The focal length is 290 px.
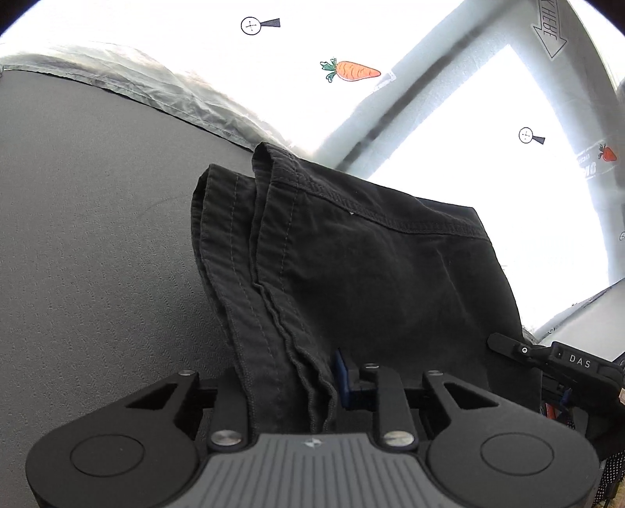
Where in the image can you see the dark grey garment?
[371,274]

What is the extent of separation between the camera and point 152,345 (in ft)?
0.57

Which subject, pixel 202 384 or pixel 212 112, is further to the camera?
pixel 212 112

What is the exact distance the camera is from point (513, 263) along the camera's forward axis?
562mm

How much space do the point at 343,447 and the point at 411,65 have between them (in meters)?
0.40

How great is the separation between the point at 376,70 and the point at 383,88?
0.03 metres

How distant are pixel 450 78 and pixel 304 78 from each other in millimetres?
192

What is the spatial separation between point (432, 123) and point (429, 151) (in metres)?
0.05

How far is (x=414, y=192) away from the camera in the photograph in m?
0.44

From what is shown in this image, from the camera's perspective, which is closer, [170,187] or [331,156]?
[170,187]

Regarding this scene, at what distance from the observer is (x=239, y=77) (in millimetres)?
319

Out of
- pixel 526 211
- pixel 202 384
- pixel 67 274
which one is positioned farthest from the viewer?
pixel 526 211

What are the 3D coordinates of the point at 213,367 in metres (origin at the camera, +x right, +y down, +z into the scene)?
(-0.068, 0.057, 0.193)

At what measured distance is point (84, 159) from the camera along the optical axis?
8.06 inches

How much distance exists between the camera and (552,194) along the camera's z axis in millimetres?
390

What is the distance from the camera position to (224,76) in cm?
31.8

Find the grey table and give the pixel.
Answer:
(98, 235)

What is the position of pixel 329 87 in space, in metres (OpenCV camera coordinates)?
(0.023, -0.258, 0.322)

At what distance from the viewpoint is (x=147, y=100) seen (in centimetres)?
30.0
